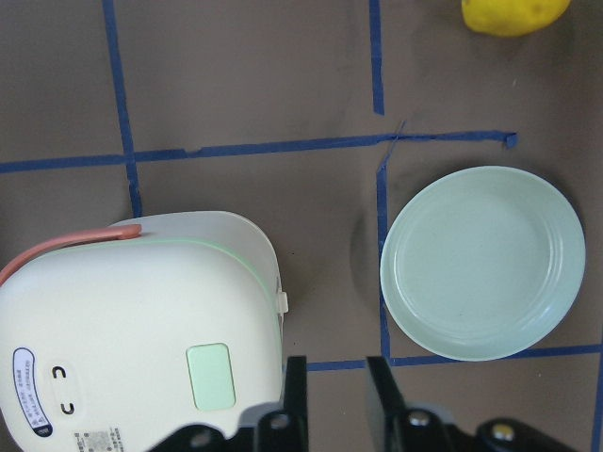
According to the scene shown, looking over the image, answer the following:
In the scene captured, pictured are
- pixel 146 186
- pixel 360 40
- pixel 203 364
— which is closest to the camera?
pixel 203 364

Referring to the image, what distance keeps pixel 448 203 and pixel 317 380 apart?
236 millimetres

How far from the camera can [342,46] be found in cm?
40.7

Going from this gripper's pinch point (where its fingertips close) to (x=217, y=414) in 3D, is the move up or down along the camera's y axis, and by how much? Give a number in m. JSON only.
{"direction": "down", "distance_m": 0.063}

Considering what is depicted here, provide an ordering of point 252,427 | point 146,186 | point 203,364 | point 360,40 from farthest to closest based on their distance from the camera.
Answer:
1. point 146,186
2. point 360,40
3. point 203,364
4. point 252,427

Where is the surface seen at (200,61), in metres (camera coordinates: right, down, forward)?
(-0.096, -0.154, 0.410)

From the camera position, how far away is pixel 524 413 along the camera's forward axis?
49.0 centimetres

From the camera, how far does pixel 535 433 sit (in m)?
0.106

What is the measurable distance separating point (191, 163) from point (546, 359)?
0.430m

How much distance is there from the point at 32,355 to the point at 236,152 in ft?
0.794

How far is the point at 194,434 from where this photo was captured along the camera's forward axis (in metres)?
0.105

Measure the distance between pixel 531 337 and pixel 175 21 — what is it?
46.6cm

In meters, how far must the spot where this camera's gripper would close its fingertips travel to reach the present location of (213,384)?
0.140

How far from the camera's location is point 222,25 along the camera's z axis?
403 mm

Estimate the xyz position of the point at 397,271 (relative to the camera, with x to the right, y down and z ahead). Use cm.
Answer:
(9.4, 4.6, 43.9)

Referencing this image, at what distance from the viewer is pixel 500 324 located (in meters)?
0.457

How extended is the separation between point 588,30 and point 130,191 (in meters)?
0.462

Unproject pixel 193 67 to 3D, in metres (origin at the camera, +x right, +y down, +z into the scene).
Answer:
(-0.103, -0.149, 0.411)

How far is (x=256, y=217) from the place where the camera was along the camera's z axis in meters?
0.442

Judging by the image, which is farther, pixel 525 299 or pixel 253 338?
pixel 525 299

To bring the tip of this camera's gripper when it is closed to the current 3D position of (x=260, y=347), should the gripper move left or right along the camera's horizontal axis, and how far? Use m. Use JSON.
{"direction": "left", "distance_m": 0.039}

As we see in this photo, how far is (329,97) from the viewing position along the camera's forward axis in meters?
0.417

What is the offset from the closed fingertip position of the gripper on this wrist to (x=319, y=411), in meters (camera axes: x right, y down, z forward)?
(0.007, 0.150, 0.329)

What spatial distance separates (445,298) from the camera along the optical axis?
453mm

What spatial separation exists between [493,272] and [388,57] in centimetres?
23.7

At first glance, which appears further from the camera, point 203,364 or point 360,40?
point 360,40

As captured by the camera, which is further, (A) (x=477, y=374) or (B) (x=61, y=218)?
(A) (x=477, y=374)
